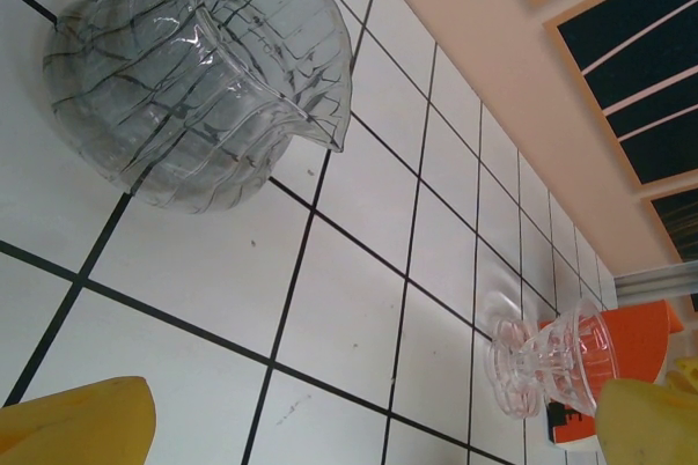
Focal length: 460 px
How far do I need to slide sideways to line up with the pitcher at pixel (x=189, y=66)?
About 0.063 m left.
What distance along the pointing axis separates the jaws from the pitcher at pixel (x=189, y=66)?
About 0.096 m along the axis.
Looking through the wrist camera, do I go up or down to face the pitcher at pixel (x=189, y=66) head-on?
Up in the wrist-cam view.
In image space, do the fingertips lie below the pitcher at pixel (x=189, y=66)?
Yes.
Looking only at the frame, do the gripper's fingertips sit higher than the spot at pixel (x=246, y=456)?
Yes.
